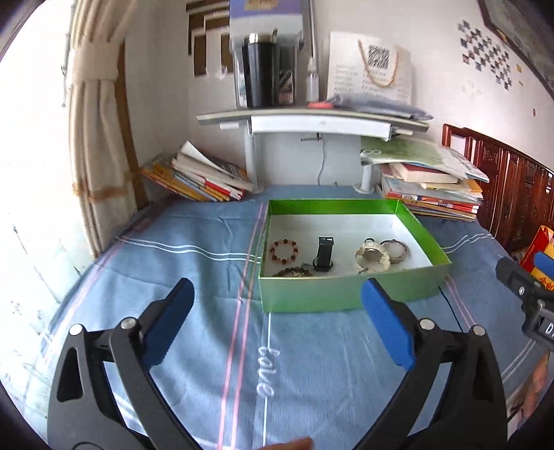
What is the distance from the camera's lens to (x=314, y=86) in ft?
1.393

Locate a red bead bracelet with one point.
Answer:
[285, 250]

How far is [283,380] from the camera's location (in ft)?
0.629

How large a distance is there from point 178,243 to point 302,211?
0.267m

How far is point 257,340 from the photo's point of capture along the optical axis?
0.241 meters

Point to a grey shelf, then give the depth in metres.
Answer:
(311, 119), 0.326 metres

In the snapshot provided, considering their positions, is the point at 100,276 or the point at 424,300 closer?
the point at 424,300

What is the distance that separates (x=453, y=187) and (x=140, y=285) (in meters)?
0.713

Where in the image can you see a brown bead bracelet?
[294, 271]

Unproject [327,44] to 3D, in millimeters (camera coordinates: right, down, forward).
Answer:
(147, -508, 449)

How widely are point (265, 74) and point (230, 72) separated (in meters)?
0.269

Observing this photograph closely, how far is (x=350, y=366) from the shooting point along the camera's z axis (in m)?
0.200

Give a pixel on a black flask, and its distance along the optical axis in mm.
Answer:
(259, 69), 328 mm

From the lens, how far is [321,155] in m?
0.644

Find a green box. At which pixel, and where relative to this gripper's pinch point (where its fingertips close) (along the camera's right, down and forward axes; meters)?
(346,294), offset (0.090, 0.061, 0.121)

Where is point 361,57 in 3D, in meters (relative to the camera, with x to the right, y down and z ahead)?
(0.205, -0.392, 0.375)

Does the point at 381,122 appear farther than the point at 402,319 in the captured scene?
Yes

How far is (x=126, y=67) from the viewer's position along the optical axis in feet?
1.149

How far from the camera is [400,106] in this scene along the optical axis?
0.343m

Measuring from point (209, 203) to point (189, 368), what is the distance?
1.388 ft

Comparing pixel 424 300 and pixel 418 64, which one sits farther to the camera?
pixel 418 64

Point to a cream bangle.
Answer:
[372, 258]

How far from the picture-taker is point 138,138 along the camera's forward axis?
0.486 metres
